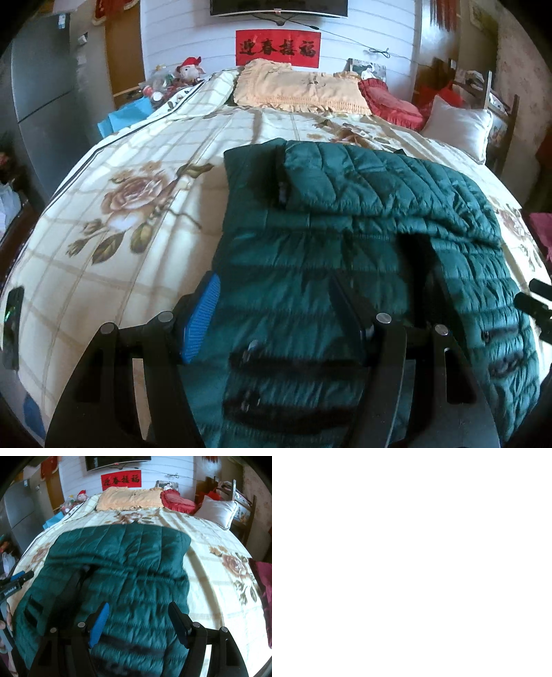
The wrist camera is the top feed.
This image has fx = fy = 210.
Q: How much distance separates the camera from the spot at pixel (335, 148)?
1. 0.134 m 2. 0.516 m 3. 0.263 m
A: 3. 0.263 m
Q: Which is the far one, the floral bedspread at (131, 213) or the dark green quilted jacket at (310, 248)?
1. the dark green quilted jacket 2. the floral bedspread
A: 2. the floral bedspread
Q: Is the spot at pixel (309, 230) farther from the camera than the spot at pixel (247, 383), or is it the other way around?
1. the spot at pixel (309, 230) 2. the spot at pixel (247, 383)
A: 1. the spot at pixel (309, 230)
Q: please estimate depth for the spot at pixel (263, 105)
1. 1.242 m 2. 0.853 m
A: 2. 0.853 m
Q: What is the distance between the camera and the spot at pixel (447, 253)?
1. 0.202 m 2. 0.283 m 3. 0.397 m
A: 1. 0.202 m
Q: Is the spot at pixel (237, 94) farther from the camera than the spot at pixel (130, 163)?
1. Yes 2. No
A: 1. Yes
